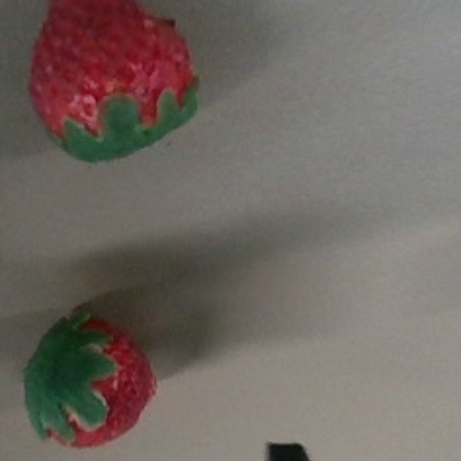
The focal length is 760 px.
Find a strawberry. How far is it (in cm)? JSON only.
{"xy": [114, 81], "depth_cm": 13.3}
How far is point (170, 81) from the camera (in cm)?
13.5
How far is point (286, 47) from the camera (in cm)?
16.0
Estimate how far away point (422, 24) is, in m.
0.157
